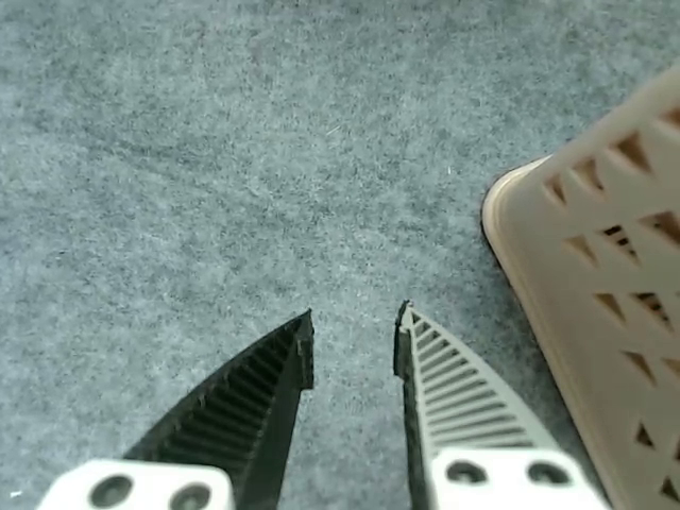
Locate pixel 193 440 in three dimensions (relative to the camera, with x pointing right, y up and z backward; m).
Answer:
(-0.026, -0.033, -0.086)

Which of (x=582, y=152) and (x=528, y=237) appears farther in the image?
(x=528, y=237)

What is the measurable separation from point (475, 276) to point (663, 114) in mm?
92

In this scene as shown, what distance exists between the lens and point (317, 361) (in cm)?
16.3

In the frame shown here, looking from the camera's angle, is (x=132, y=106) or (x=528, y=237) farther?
(x=132, y=106)

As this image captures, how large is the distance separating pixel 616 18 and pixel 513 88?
4.8cm

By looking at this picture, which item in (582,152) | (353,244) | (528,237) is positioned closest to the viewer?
(582,152)

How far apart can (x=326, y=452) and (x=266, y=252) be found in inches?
2.75

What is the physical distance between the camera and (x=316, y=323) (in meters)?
0.164

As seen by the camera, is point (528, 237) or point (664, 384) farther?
point (528, 237)

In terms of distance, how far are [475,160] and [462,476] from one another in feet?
0.399

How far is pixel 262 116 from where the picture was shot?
0.172 m

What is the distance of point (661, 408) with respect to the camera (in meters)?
0.113

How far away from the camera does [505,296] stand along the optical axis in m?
0.165

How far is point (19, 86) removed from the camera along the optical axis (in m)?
0.172

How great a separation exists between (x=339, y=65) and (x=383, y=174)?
0.043 metres

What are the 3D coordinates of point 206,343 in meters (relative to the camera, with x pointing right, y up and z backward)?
(-0.045, -0.030, -0.163)

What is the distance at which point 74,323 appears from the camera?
0.537 feet

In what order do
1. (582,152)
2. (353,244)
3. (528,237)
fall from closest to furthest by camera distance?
1. (582,152)
2. (528,237)
3. (353,244)

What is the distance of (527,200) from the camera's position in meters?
0.138

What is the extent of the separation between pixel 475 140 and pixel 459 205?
0.024 meters

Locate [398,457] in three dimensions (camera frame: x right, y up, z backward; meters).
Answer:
(0.020, -0.067, -0.159)

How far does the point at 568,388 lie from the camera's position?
0.515ft
